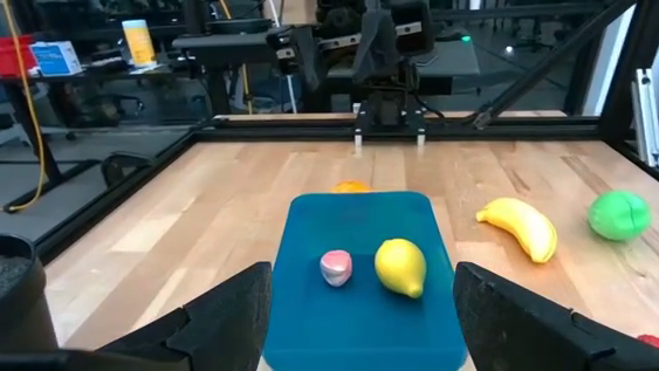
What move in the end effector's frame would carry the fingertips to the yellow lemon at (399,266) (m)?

0.045m to the right, 0.091m down, 0.183m forward

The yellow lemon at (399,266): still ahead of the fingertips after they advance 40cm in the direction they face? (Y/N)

N

